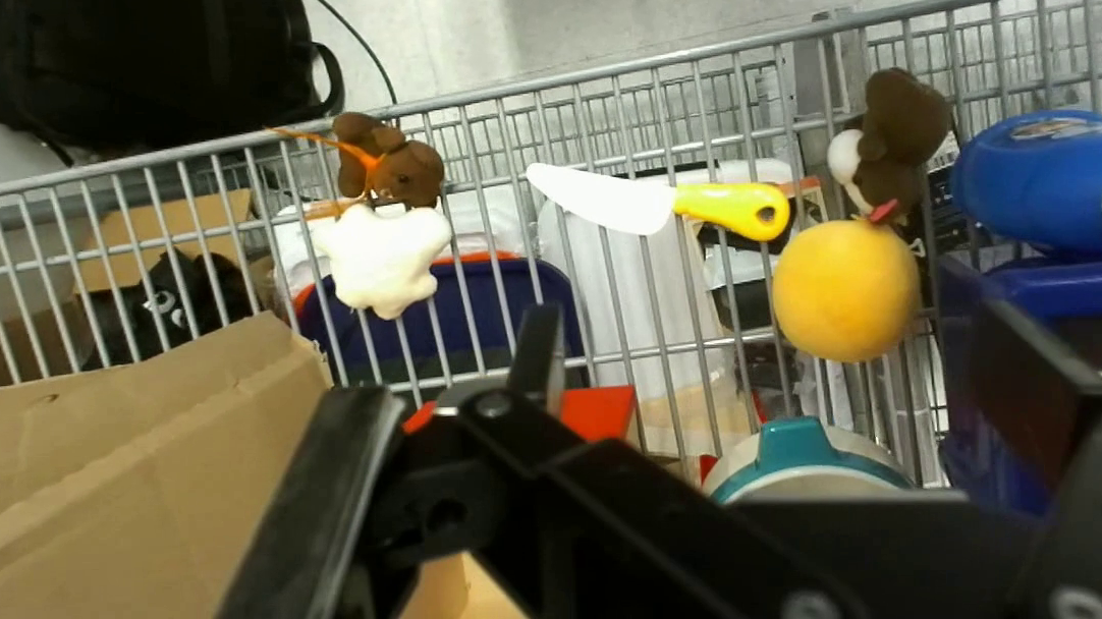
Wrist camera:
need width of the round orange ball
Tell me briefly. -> Approximately 6.3 centimetres.
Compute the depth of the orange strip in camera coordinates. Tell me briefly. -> Looks like 36.1 centimetres.
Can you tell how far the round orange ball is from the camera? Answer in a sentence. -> I'd say 32.0 centimetres.
